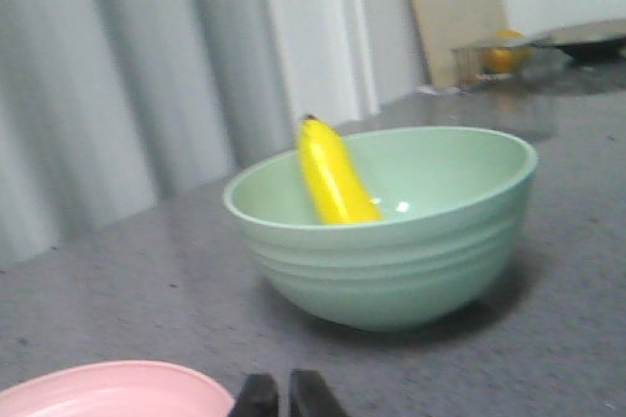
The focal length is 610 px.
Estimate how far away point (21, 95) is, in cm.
65.5
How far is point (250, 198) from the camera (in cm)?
43.4
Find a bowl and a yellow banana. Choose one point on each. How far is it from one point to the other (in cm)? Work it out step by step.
Bowl: at (449, 186), depth ~ 45.6 cm
Yellow banana: at (343, 201), depth ~ 43.6 cm
Gap in the image plane ~ 8.2 cm
Depth gap = 45.6 - 43.6 = 2.0 cm
Straight-line distance = sqrt(gap in the image plane**2 + depth gap**2) = sqrt(8.2**2 + 2.0**2) = 8.4 cm
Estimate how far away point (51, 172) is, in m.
0.69
